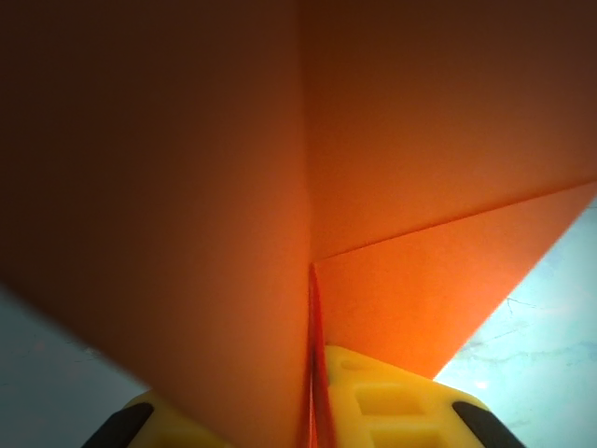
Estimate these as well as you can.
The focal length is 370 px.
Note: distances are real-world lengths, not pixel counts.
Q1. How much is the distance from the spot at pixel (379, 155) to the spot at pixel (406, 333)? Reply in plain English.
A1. Just about 1.6 inches.

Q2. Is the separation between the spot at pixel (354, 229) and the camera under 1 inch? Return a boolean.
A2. false

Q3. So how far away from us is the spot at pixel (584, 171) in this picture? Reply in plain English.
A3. The depth is 2.8 inches.

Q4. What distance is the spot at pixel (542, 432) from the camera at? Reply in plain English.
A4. The depth is 4.1 inches.

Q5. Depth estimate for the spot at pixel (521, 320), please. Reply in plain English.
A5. The depth is 3.4 inches.

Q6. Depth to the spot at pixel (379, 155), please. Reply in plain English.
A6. About 2.9 inches from the camera.

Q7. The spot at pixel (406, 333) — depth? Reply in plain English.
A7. Maybe 3.3 inches.

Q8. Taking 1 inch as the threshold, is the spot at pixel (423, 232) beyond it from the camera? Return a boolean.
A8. true

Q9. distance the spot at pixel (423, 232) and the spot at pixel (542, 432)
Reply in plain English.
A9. I'd say 3.1 inches.

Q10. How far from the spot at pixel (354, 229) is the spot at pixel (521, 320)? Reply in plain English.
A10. Close to 1.9 inches.

